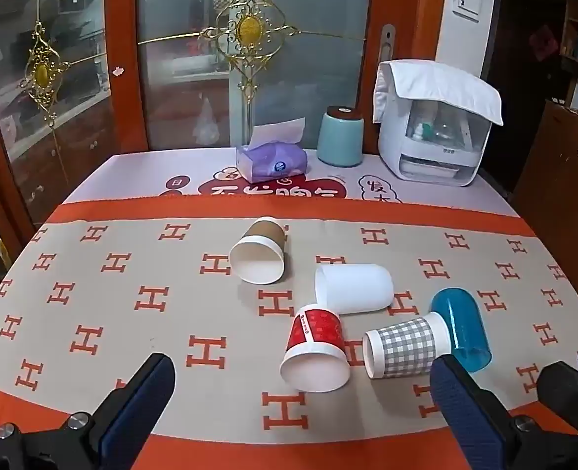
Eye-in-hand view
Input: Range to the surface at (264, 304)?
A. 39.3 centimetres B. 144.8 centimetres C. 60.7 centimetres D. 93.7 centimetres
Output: A
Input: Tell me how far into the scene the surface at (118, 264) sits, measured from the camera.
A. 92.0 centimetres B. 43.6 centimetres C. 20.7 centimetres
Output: B
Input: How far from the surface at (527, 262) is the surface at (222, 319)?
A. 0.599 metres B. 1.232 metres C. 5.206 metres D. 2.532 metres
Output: A
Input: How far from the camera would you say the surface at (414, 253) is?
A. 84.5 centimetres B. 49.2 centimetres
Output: B
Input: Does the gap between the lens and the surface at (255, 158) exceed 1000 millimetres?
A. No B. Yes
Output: A
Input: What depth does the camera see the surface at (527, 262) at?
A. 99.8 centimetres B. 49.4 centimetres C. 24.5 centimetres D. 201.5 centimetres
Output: B
